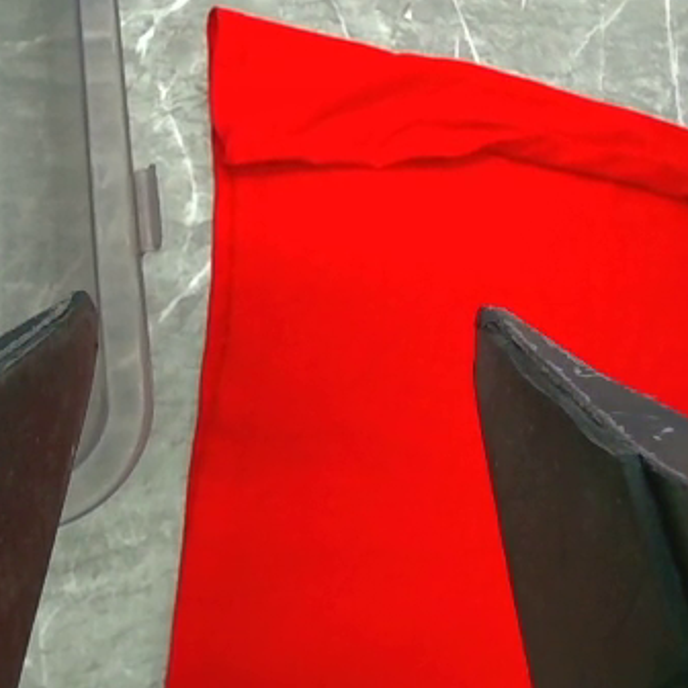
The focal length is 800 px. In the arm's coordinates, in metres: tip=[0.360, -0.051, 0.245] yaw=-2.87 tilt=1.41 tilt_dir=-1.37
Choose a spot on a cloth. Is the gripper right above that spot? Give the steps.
Cloth: pixel (402, 191)
Going straight down, the gripper lands at: (126, 470)
Error right in the picture ≈ 0.155 m
Error up in the picture ≈ 0.194 m
Picture right, in the arm's axes = (cos(yaw), sin(yaw)) = (cos(-2.87), sin(-2.87)) = (-0.963, -0.268)
Picture up, in the arm's axes = (-sin(yaw), cos(yaw)) = (0.268, -0.963)
Move = error right × picture right + error up × picture up = 0.155 × (-0.963, -0.268) + 0.194 × (0.268, -0.963) = (-0.097, -0.228) m
Goal = tip + move = (0.360, -0.051) + (-0.097, -0.228) = (0.263, -0.279) m
Distance to move = √((-0.097)² + (-0.228)²) = 0.248 m
Lined up (within 0.02 m)? 0.248 ≥ 0.02, so no
